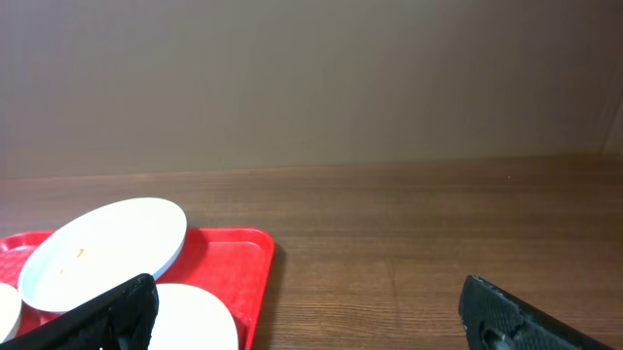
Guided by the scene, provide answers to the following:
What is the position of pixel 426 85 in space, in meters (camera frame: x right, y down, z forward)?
(0.206, -0.155, 0.548)

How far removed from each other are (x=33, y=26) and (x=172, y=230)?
1.525ft

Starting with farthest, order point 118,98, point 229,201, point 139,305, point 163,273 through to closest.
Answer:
1. point 118,98
2. point 229,201
3. point 163,273
4. point 139,305

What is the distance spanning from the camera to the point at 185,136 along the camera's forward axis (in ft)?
2.034

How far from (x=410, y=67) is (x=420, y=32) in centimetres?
5.6

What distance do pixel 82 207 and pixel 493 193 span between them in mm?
672

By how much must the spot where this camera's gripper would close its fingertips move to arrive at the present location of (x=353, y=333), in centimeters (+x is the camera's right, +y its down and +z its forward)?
(4.1, 11.0, 18.9)

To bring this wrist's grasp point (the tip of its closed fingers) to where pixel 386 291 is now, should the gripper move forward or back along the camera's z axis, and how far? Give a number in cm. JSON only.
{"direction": "forward", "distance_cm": 23.1}

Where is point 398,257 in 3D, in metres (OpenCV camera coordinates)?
(0.105, 0.098, 0.370)

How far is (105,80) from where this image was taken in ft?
1.897

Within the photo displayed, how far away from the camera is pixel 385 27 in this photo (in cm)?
51.0

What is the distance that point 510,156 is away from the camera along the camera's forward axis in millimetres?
598

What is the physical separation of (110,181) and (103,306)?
2.164ft

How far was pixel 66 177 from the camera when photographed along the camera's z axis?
663 mm

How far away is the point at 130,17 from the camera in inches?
20.64

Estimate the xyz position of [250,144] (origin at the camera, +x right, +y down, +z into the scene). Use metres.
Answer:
(-0.114, -0.058, 0.619)

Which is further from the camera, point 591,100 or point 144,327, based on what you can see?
point 591,100

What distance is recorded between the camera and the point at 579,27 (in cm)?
49.4

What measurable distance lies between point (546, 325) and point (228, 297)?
314 millimetres

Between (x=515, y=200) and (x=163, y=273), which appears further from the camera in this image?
(x=515, y=200)

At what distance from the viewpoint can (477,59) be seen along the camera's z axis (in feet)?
1.720

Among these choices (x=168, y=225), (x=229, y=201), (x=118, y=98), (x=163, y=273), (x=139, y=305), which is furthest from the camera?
(x=118, y=98)

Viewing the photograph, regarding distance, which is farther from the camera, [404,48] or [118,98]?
[118,98]

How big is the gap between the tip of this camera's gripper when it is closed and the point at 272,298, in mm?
253

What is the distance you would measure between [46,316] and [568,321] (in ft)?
1.650

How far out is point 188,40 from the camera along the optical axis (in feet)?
1.762

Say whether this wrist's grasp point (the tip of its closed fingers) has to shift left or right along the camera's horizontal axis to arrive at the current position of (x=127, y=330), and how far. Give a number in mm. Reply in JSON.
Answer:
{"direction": "left", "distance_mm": 46}
